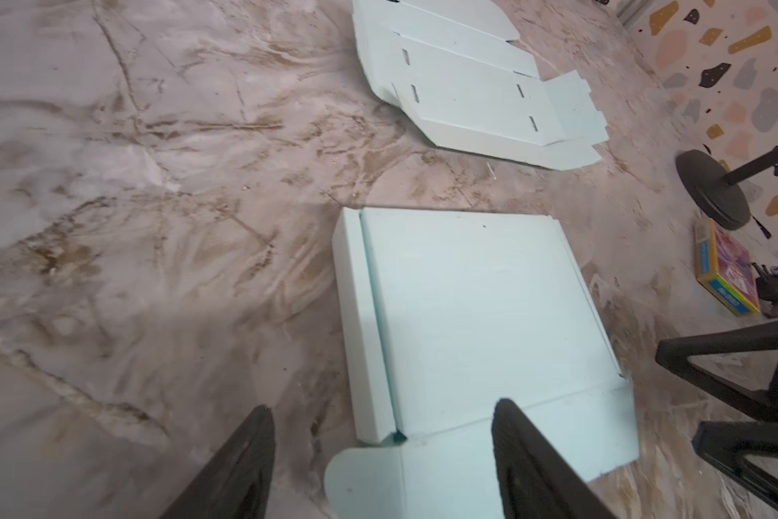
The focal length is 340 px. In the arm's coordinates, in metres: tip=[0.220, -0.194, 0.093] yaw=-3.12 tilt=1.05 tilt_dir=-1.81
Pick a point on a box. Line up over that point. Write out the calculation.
Box: at (723, 271)
Going straight down, the gripper lands at: (305, 436)
Offset right in the image ≈ 0.415 m
Offset up in the image ≈ 0.138 m
Image right, in the arm's axes = (cos(yaw), sin(yaw)) = (cos(-3.12), sin(-3.12)) = (-1.000, -0.022)
Image up, in the arm's axes = (-sin(yaw), cos(yaw)) = (0.022, -1.000)
Move = offset right × image right + offset up × image up = 0.415 × (-1.000, -0.022) + 0.138 × (0.022, -1.000) = (-0.412, -0.147) m
Goal = tip + move = (0.220, -0.194) + (-0.412, -0.147) = (-0.192, -0.341) m
Length of the move = √((-0.412)² + (-0.147)²) = 0.437 m
Lined up before moving (within 0.02 m)? 0.437 ≥ 0.02, so no
